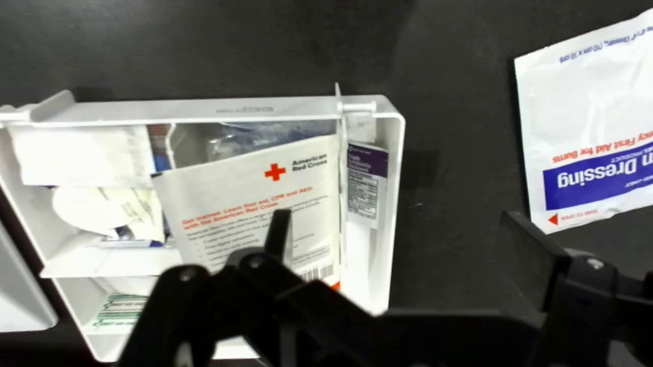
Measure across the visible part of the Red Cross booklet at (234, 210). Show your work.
Real span ≈ 10.2 cm
Opposite edges: (163, 212), (338, 209)
Span in the image = √((338 - 163)² + (212 - 209)²) = 175 px
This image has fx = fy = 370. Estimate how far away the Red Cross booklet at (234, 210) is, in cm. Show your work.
Distance = focal length × real span / span in the image = 370 × 10.2 / 175 = 21.6 cm
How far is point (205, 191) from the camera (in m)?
0.199
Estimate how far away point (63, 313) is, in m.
0.324
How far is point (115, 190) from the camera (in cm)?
22.1
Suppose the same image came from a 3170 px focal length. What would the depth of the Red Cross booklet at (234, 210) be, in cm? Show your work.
Distance = focal length × real span / span in the image = 3170 × 10.2 / 175 = 184.8 cm
